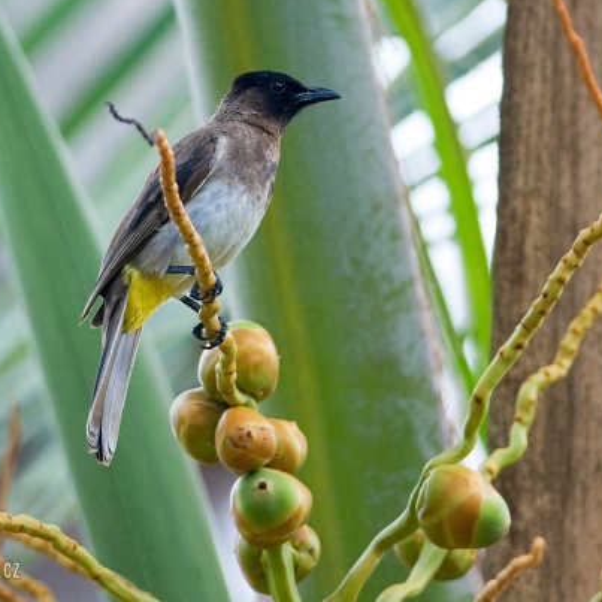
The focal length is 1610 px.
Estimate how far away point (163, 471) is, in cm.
71.4
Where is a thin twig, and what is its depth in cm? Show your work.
Position in the image: (191, 251)
Edges: (108, 102), (242, 404)
Apparent size = sqrt((242 - 108)^2 + (404 - 102)^2) = 330 px
Real size ≈ 11.6 cm
Distance from the camera = focal length * real size / apparent size = 1610 * 11.6 / 330 = 56.6 cm
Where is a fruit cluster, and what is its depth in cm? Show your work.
Position in the image: (250, 453)
Edges: (232, 321), (298, 578)
Apparent size = sqrt((298 - 232)^2 + (578 - 321)^2) = 265 px
Real size ≈ 10.0 cm
Distance from the camera = focal length * real size / apparent size = 1610 * 10.0 / 265 = 60.8 cm
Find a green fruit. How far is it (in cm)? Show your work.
Position in the image: (462, 508)
Edges: (421, 486), (505, 534)
Apparent size = sqrt((505 - 421)^2 + (534 - 486)^2) = 97 px
Real size ≈ 3.4 cm
Distance from the camera = focal length * real size / apparent size = 1610 * 3.4 / 97 = 56.4 cm
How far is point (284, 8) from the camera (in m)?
0.756
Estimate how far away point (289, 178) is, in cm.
78.0
